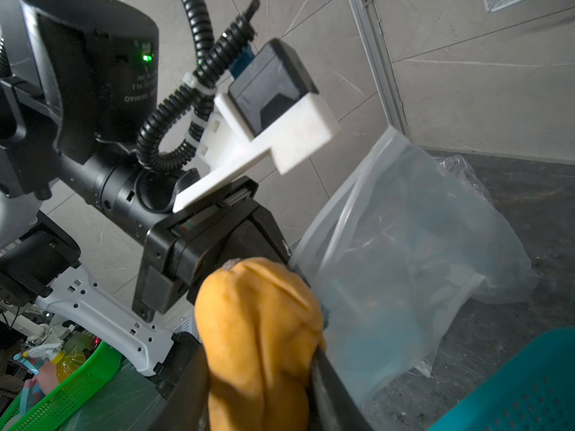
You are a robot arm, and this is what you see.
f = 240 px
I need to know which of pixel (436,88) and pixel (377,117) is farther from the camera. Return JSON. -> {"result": "pixel (377,117)"}
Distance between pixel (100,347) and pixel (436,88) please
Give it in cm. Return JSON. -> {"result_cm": 105.3}
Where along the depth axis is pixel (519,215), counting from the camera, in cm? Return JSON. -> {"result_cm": 43.2}
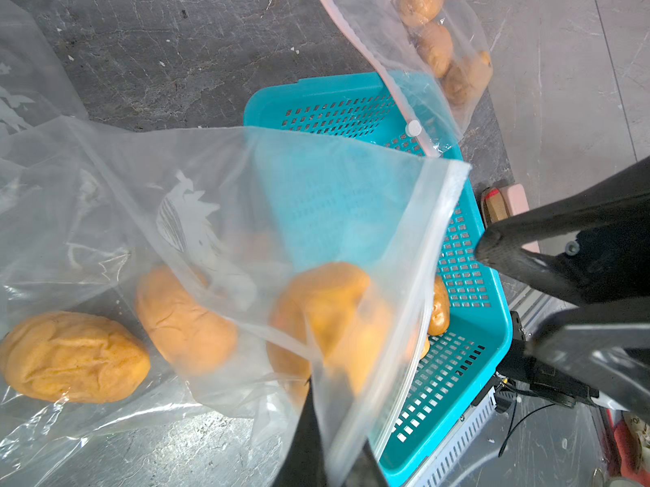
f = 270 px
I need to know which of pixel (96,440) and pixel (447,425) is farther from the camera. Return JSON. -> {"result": "pixel (447,425)"}
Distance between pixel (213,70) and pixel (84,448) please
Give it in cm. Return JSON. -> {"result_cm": 35.6}
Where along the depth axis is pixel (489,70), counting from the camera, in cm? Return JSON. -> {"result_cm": 43.1}
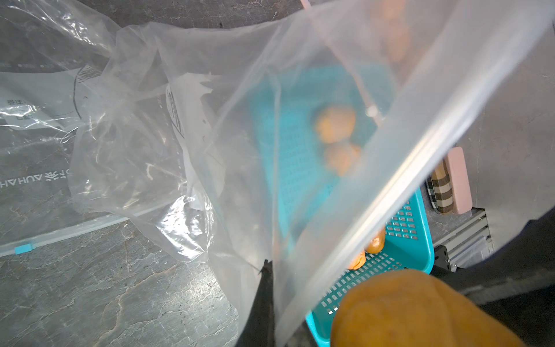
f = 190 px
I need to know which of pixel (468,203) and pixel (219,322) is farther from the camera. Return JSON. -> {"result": "pixel (468,203)"}
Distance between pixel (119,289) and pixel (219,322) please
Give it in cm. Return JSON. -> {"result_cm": 15.2}
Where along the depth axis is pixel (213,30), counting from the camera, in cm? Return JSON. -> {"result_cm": 33.5}
